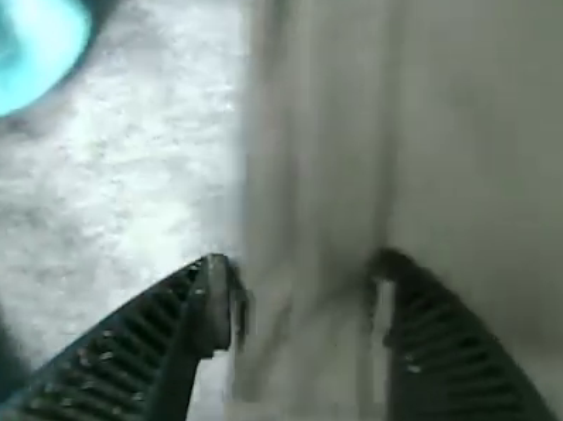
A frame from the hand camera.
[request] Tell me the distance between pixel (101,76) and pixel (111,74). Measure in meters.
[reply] 0.002 meters
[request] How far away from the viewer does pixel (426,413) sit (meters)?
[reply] 0.086 meters
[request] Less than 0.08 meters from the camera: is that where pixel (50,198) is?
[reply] no
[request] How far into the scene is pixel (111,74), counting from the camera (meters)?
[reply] 0.115 meters
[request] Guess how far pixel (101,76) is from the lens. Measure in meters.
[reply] 0.115 meters
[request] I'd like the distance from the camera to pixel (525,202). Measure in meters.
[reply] 0.115 meters
